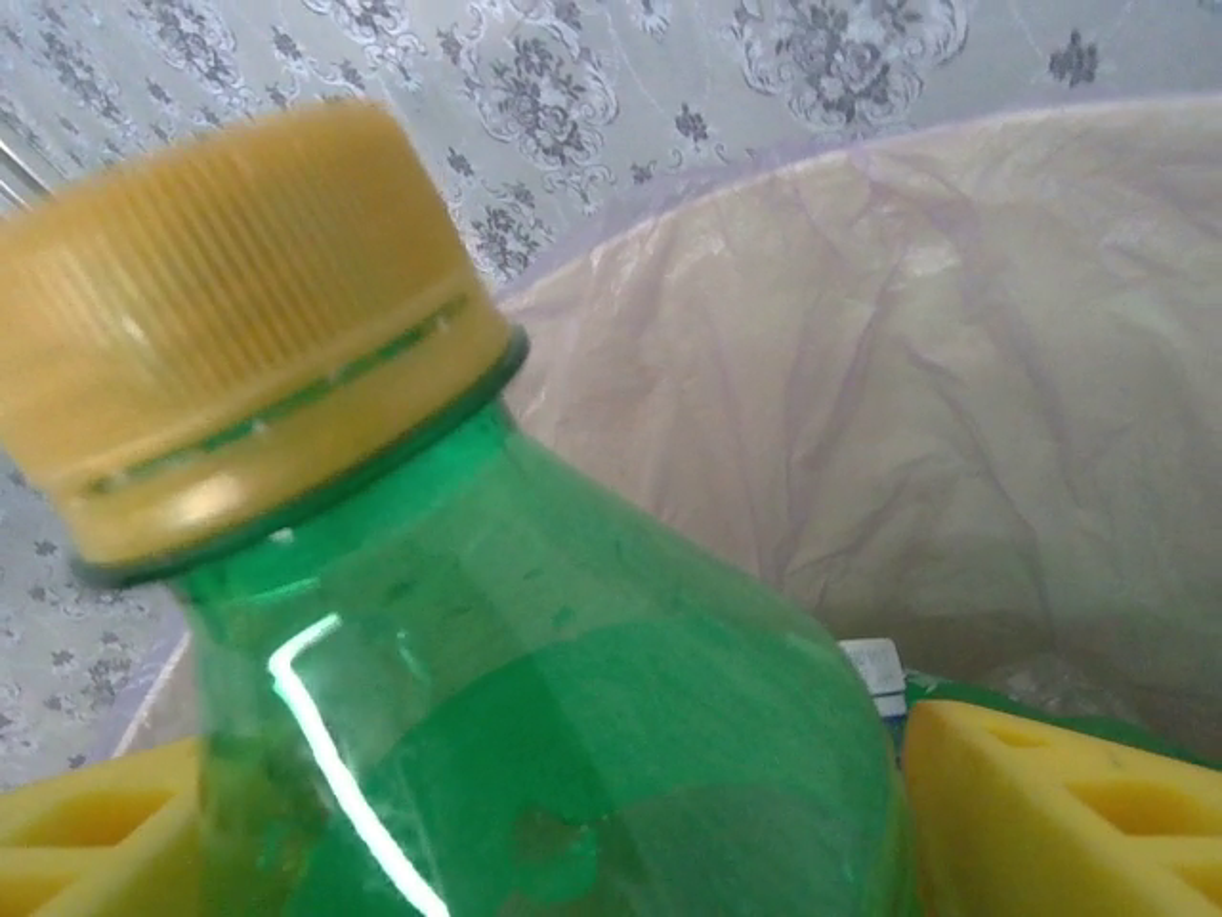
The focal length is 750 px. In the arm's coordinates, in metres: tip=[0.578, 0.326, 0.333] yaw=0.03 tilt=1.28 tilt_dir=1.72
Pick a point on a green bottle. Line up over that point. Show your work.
Green bottle: pixel (573, 726)
Where the gripper would land: (622, 741)
Gap right in the picture: about 0.008 m (measured parallel to the ground, though from here the point appears left of the landing spot)
Gap up in the picture: about -0.013 m (measured parallel to the ground, though from here the point appears above the landing spot)
Picture right, in the arm's axes = (cos(yaw), sin(yaw)) = (cos(0.03), sin(0.03)) = (1.000, 0.030)
Picture up, in the arm's axes = (-sin(yaw), cos(yaw)) = (-0.030, 1.000)
Move = gap right * picture right + gap up * picture up = 0.008 * (1.000, 0.030) + (-0.013) * (-0.030, 1.000) = (0.008, -0.013) m
Goal = tip + move = (0.578, 0.326) + (0.008, -0.013) = (0.586, 0.313) m
Length of the move = sqrt(0.008^2 + (-0.013)^2) = 0.015 m
Lined up before the move (within 0.02 m)? 0.015 < 0.02, so yes
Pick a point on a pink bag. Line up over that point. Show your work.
Pink bag: pixel (919, 383)
Where the gripper would land: (622, 741)
Gap right in the picture: about 0.064 m
Gap up in the picture: about 0.122 m
Picture right, in the arm's axes = (cos(yaw), sin(yaw)) = (cos(0.03), sin(0.03)) = (1.000, 0.030)
Picture up, in the arm's axes = (-sin(yaw), cos(yaw)) = (-0.030, 1.000)
Move = gap right * picture right + gap up * picture up = 0.064 * (1.000, 0.030) + 0.122 * (-0.030, 1.000) = (0.060, 0.124) m
Goal = tip + move = (0.578, 0.326) + (0.060, 0.124) = (0.638, 0.450) m
Length of the move = sqrt(0.060^2 + 0.124^2) = 0.138 m
Lined up before the move (within 0.02 m)? 0.138 >= 0.02, so no
